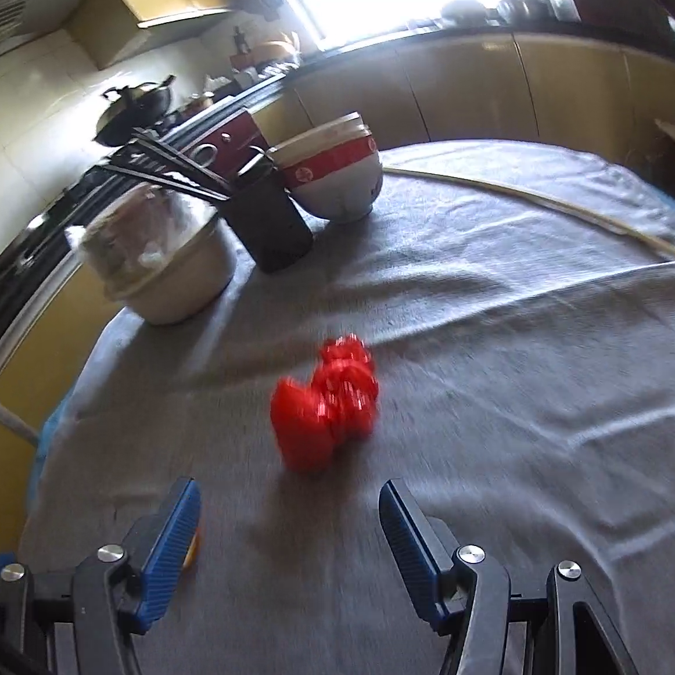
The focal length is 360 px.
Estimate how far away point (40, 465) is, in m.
0.39
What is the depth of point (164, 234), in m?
0.33
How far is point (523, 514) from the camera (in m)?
0.14
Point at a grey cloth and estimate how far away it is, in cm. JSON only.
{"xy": [562, 376], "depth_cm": 16.8}
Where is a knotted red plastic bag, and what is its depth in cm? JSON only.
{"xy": [313, 418], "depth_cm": 18.6}
